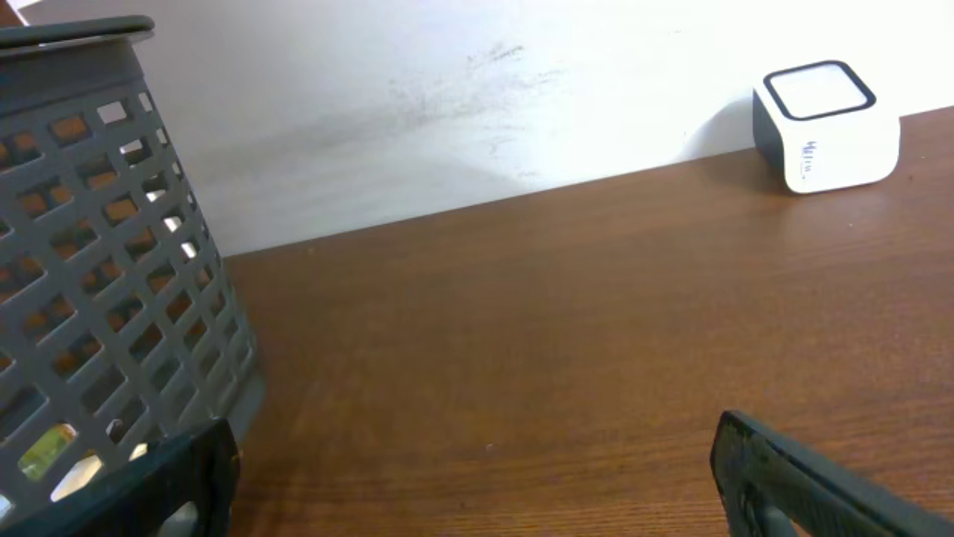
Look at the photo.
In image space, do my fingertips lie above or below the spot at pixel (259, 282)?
below
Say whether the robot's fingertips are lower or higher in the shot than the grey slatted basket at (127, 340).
lower
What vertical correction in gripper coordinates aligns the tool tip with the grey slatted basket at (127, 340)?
0.081 m down
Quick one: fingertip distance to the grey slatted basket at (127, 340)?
0.261 m
